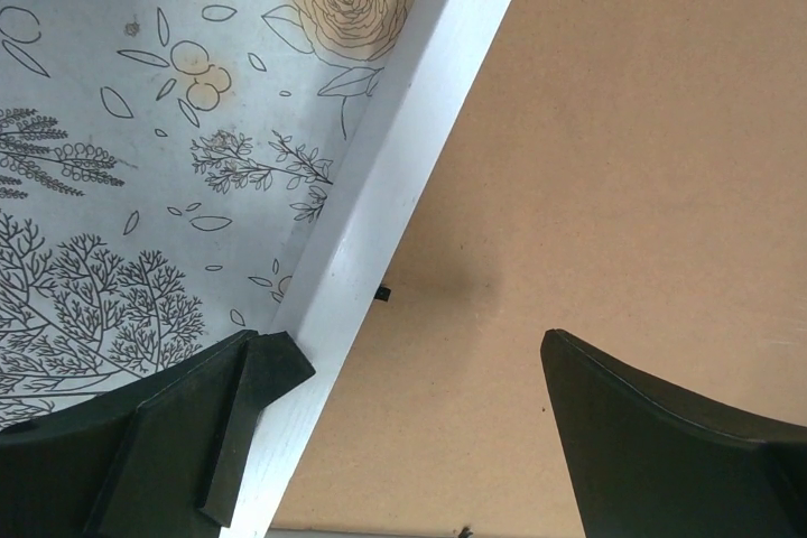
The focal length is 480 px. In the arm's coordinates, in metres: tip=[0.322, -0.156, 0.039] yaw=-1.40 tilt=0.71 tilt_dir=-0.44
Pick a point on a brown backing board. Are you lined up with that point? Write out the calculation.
Brown backing board: pixel (651, 210)
Going straight down, the gripper lands at: (383, 316)
Offset right in the picture ≈ 0.115 m
Offset up in the picture ≈ 0.029 m
Picture right, in the arm's axes = (cos(yaw), sin(yaw)) = (cos(-1.40), sin(-1.40)) = (0.170, -0.985)
Picture up, in the arm's axes = (-sin(yaw), cos(yaw)) = (0.985, 0.170)
Move = offset right × picture right + offset up × picture up = 0.115 × (0.170, -0.985) + 0.029 × (0.985, 0.170) = (0.048, -0.108) m
Target = tip + move = (0.322, -0.156) + (0.048, -0.108) = (0.370, -0.264) m
Distance to move = √(0.048² + (-0.108)²) = 0.118 m
Lined up (within 0.02 m)? 0.118 ≥ 0.02, so no
